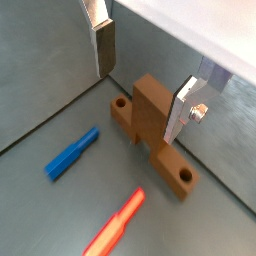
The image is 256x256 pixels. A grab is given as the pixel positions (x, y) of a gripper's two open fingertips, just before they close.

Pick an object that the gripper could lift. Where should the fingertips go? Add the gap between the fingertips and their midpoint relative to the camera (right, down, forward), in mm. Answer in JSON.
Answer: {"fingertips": [[62, 144], [85, 169]], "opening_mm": 61, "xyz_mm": [-89, 36, 270]}

